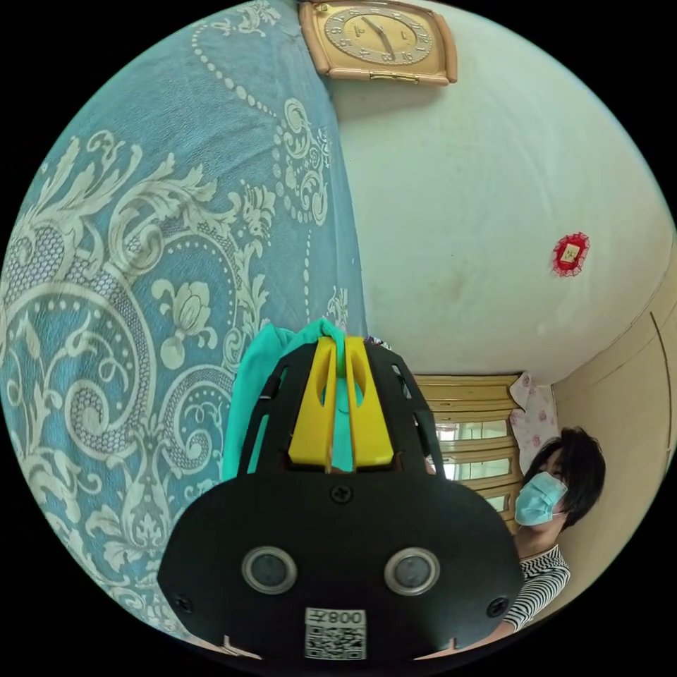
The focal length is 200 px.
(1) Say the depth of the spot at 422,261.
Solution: 1163 millimeters
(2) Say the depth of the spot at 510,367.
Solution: 2256 millimeters
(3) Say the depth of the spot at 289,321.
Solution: 377 millimeters
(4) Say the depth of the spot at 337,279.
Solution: 699 millimeters
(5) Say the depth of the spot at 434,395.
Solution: 2526 millimeters
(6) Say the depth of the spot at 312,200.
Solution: 426 millimeters
